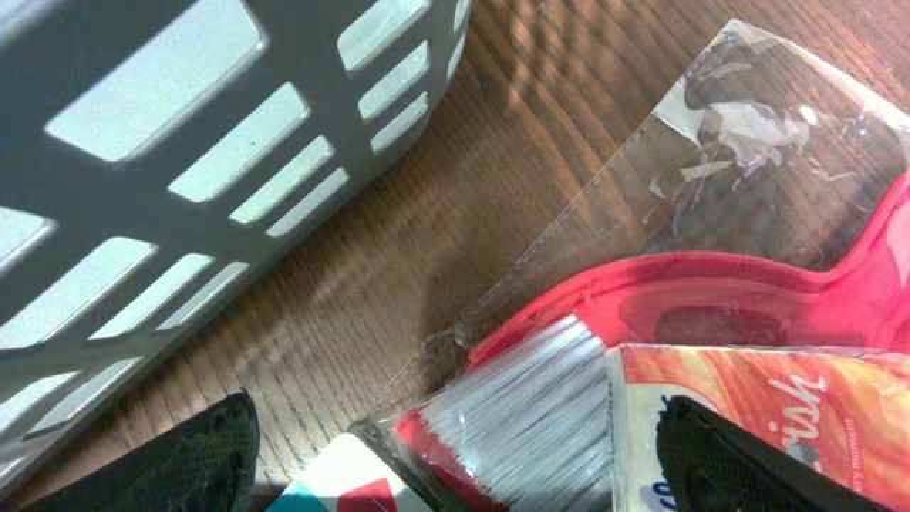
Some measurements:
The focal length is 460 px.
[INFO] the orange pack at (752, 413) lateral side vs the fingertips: right
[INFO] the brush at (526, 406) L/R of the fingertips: right
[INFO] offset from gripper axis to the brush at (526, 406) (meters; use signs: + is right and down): [0.024, 0.043]
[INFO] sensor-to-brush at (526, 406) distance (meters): 0.158
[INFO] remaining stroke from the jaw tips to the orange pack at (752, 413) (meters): 0.019
